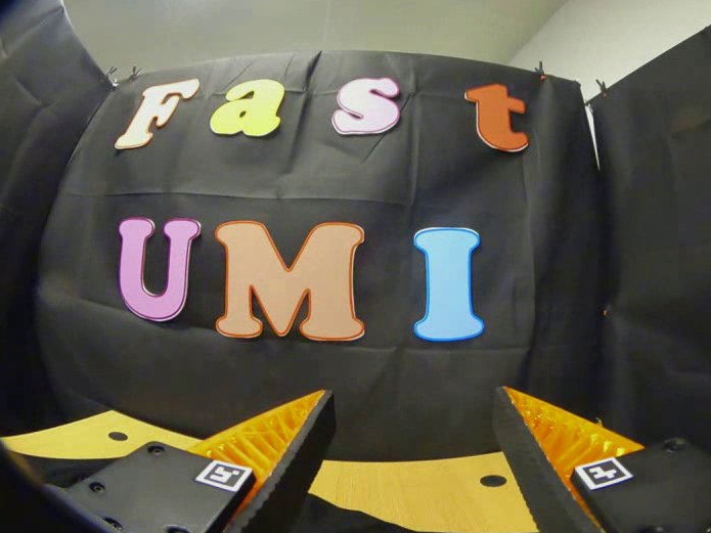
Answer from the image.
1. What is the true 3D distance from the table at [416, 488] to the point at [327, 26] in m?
3.987 metres
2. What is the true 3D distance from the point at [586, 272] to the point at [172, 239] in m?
1.235 metres
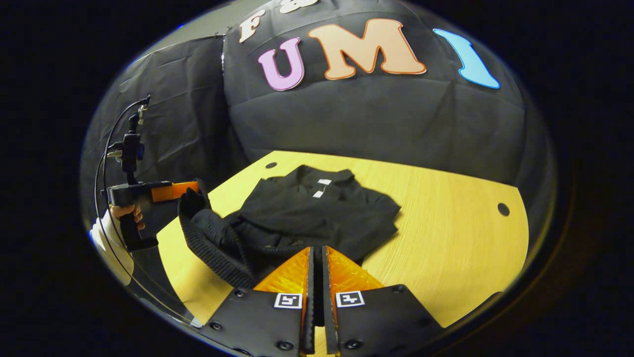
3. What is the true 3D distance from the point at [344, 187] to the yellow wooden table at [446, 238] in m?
0.268 metres
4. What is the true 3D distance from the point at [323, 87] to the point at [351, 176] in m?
0.413 metres
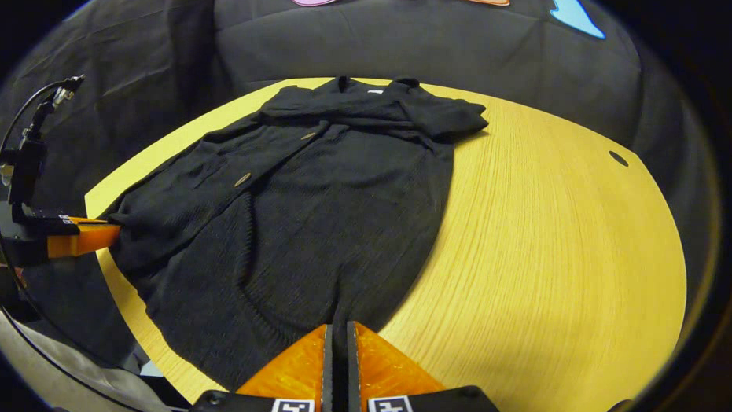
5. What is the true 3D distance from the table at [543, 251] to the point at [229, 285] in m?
0.246 metres
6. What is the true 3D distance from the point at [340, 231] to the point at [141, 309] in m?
0.183 metres
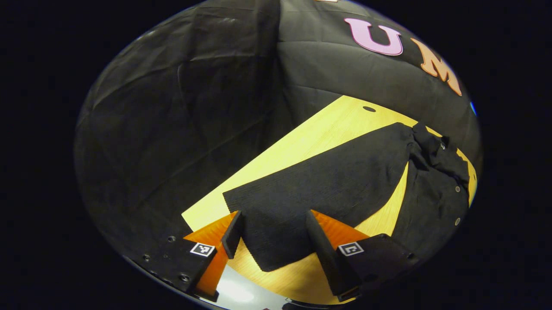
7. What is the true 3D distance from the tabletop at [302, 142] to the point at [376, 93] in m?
0.563 metres
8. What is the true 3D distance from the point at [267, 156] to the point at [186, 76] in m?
0.391 metres
